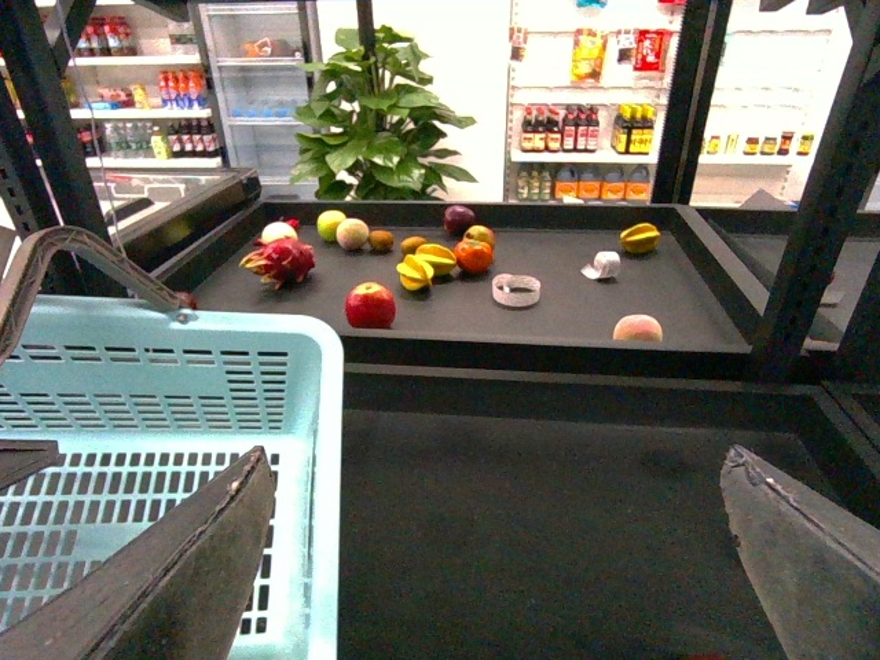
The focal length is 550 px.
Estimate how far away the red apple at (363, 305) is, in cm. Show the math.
Real size ≈ 9.2 cm
Endpoints: (344, 305), (395, 305)
Size in pixels = 395 - 344 = 51 px
Distance from the camera = focal length · real size / size in pixels = 550 · 9.2 / 51 = 99.2 cm
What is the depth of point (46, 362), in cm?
43.9
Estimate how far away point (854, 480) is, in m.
0.627
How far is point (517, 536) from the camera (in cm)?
61.3
